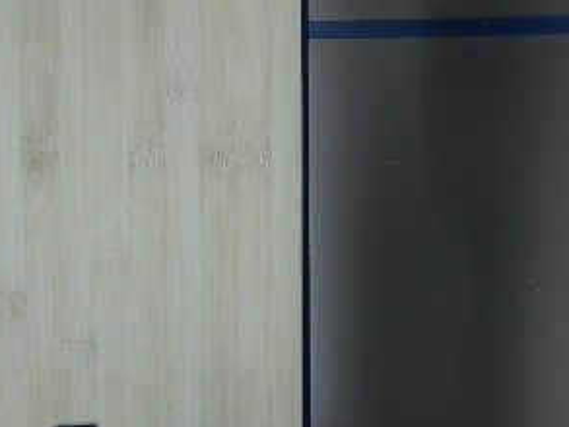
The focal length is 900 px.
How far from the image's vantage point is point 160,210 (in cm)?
49.9

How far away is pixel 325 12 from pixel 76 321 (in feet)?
0.725

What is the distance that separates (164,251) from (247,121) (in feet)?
0.284

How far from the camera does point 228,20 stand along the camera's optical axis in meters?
0.475

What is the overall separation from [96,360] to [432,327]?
190mm

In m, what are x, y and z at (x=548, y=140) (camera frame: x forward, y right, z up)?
(0.490, 0.145, 0.040)

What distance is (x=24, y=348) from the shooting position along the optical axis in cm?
51.9

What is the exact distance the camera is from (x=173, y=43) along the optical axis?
18.82 inches

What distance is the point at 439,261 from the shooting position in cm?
50.7

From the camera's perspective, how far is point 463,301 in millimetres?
512

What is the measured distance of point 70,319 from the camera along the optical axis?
51.5 centimetres

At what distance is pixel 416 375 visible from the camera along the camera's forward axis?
0.523 meters

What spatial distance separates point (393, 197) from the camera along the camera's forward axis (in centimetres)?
50.0

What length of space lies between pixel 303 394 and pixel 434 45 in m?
0.211

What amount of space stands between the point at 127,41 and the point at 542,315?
27.7 centimetres

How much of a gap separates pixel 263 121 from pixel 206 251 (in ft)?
0.260

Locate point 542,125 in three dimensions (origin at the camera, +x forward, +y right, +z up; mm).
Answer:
(488, 142, 48)

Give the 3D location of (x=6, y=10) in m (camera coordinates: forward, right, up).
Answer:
(0.476, -0.149, 0.109)
